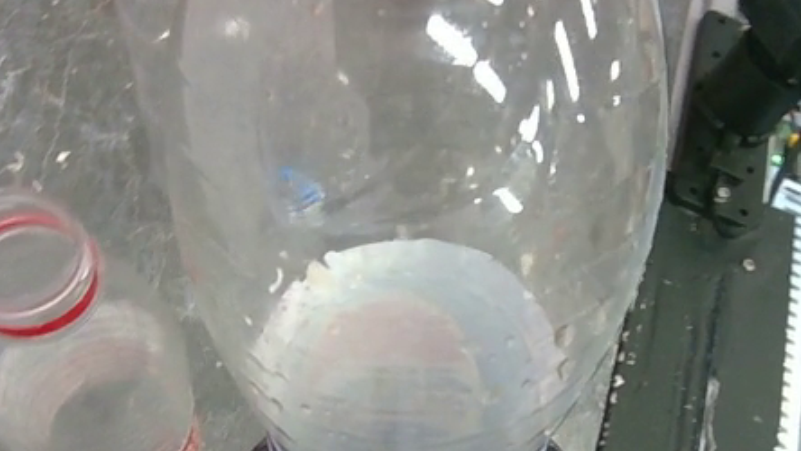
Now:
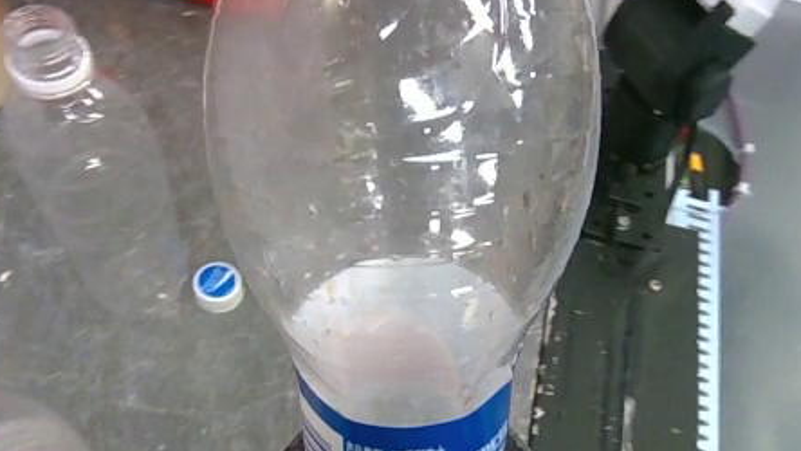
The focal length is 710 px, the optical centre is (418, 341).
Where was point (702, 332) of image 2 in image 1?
[791, 321]
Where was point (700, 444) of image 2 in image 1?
[781, 437]
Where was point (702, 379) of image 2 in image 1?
[787, 370]
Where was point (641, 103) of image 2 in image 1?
[769, 70]
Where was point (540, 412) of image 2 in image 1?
[620, 380]
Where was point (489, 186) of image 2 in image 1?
moved
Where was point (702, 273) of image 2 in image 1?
[795, 259]
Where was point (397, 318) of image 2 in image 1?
moved
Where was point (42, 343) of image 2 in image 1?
[98, 234]
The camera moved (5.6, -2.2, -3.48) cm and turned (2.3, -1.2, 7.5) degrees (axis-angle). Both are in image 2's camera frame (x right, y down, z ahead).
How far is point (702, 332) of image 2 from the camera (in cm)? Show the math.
Match in image 1: (791, 321)
Lens distortion: small
Corrected for the turn = (791, 321) rotated by (-2.3, 1.2, -7.5) degrees = (805, 299)
Parallax in x = 805 − 702 = 103 px
Pixels from centre = 805 − 418 = 387 px
Depth = (focal length × move right − pixels from centre × move ahead) / parallax = (710 × 5.6 − 387 × (-3.48)) / 103 = (3976 − (-1346.76)) / 103 = 5322.76 / 103 = 51.7 cm
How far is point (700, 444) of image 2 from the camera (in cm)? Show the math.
Match in image 1: (781, 437)
Lens distortion: small
Corrected for the turn = (781, 437) rotated by (-2.3, 1.2, -7.5) degrees = (813, 417)
Parallax in x = 813 − 700 = 113 px
Pixels from centre = 813 − 418 = 395 px
Depth = (focal length × move right − pixels from centre × move ahead) / parallax = (710 × 5.6 − 395 × (-3.48)) / 113 = (3976 − (-1374.6)) / 113 = 5350.6 / 113 = 47.4 cm
